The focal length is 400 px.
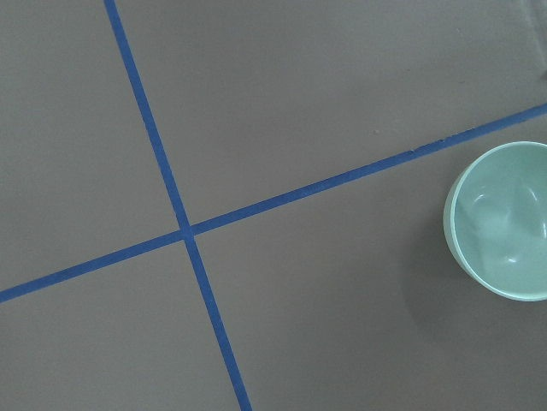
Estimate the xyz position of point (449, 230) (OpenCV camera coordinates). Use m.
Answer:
(0.151, 0.020, 0.343)

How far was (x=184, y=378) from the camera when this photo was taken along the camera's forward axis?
0.370 meters

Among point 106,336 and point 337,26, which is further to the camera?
point 337,26

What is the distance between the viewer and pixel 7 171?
374mm

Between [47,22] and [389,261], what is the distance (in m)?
0.403

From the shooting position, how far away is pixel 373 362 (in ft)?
1.240

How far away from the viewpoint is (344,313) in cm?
37.9

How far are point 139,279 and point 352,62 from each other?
0.293 metres

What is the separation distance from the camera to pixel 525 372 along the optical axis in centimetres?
38.3

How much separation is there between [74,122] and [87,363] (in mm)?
226

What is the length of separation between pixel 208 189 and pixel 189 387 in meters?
0.185

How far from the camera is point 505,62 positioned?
15.71 inches

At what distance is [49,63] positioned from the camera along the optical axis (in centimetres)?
38.1

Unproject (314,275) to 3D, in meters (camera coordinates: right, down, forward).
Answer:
(0.038, 0.064, 0.380)

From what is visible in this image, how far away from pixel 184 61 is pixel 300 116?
125mm

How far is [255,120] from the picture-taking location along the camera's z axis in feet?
1.267

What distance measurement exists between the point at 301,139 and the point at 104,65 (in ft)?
0.664

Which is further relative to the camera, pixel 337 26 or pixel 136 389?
pixel 337 26

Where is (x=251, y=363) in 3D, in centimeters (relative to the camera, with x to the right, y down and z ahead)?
(-2.1, 14.6, 37.3)

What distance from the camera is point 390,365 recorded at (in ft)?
1.241
